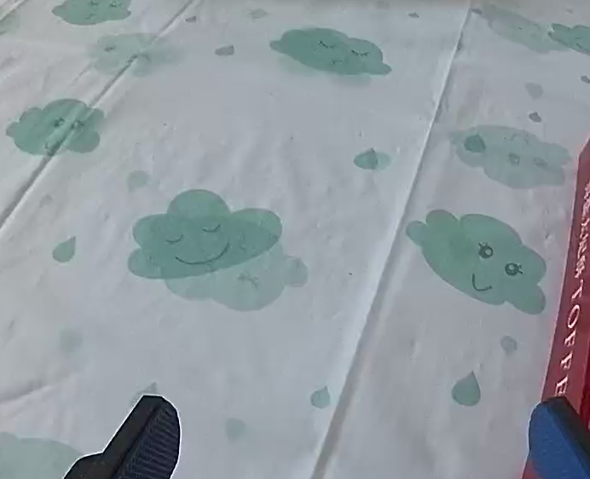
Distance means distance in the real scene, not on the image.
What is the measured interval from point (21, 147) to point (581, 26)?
389 millimetres

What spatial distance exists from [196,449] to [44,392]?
0.068m

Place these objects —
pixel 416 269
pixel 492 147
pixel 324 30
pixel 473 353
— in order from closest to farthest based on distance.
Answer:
1. pixel 473 353
2. pixel 416 269
3. pixel 492 147
4. pixel 324 30

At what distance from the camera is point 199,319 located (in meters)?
0.206

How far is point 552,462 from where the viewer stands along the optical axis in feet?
0.301

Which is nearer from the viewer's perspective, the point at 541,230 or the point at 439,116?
the point at 541,230

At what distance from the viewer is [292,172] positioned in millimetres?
247

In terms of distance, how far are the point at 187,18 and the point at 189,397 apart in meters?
0.250

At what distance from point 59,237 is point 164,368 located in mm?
86

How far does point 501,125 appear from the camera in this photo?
0.874 ft

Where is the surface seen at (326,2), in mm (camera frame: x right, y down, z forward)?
(18, -162, 334)

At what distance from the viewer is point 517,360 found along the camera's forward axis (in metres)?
0.192

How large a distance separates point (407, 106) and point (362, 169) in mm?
54

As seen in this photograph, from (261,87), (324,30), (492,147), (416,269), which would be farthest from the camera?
(324,30)

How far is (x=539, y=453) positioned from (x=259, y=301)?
0.431ft

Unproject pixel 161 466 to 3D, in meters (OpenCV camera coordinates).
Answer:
(-0.029, 0.047, 0.102)

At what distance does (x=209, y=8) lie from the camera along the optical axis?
13.04 inches

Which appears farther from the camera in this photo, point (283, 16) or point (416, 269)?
point (283, 16)

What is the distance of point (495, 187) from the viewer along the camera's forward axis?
0.795 feet

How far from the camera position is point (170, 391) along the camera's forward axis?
0.621ft

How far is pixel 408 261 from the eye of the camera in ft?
0.720

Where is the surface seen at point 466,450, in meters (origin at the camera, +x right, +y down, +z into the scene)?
(0.062, 0.077, 0.174)

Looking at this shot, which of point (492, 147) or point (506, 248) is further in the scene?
point (492, 147)
